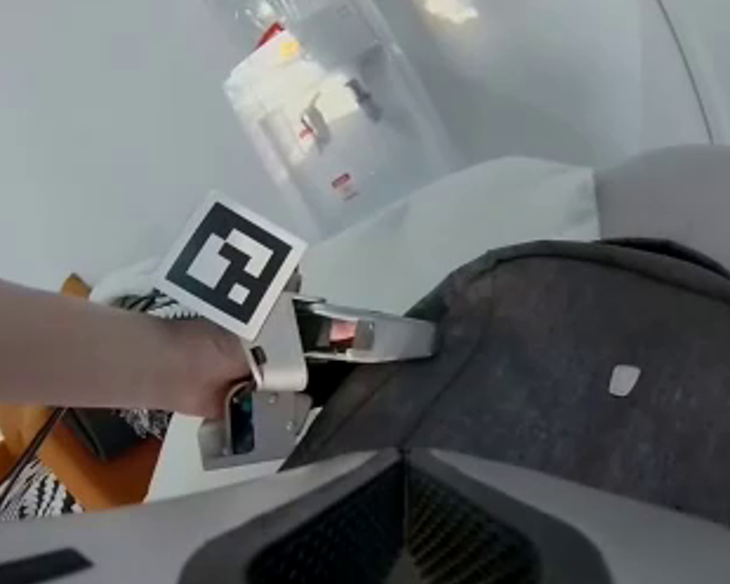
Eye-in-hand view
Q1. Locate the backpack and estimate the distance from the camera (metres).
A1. 648,366, 0.18 m

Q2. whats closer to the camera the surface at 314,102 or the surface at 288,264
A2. surface at 288,264

